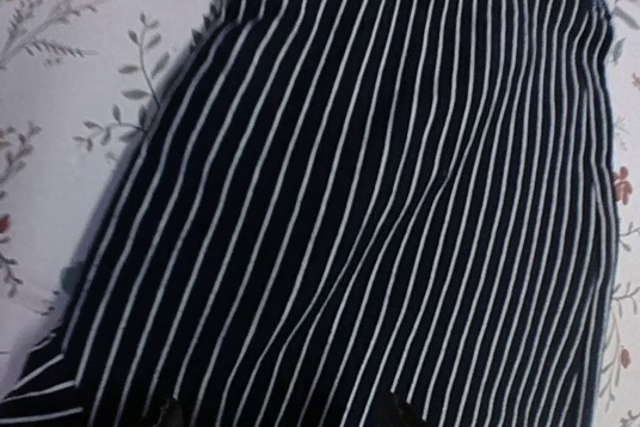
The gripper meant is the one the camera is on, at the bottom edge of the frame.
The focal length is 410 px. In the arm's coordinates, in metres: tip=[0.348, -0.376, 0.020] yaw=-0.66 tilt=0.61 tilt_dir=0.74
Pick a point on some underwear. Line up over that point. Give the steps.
Underwear: pixel (362, 209)
Spot straight below the gripper: (276, 399)
Offset right in the picture ~ 0.024 m
Offset up in the picture ~ 0.055 m
Picture right, in the arm's axes = (cos(yaw), sin(yaw)) = (cos(-0.66), sin(-0.66)) = (0.790, -0.613)
Picture up, in the arm's axes = (-sin(yaw), cos(yaw)) = (0.613, 0.790)
Move = offset right * picture right + offset up * picture up = 0.024 * (0.790, -0.613) + 0.055 * (0.613, 0.790) = (0.053, 0.029) m
New position = tip + move = (0.348, -0.376) + (0.053, 0.029) = (0.401, -0.347) m
Length of the move = sqrt(0.053**2 + 0.029**2) = 0.060 m
Lined up to begin with (within 0.02 m)? 0.060 >= 0.02, so no
